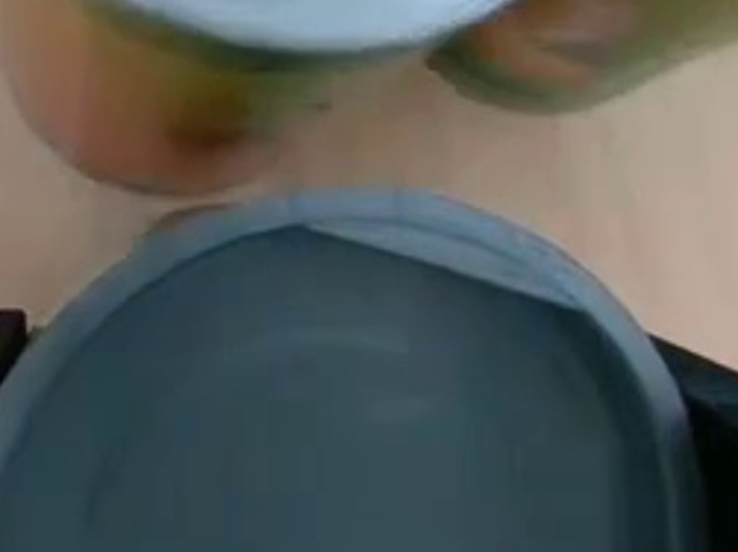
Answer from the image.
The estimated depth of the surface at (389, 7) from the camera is 9 centimetres.
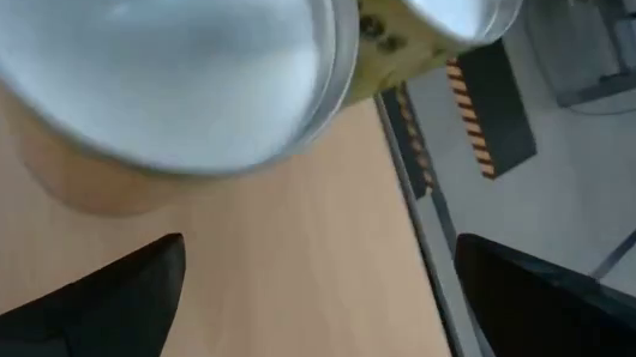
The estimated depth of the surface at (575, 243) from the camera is 215 centimetres.
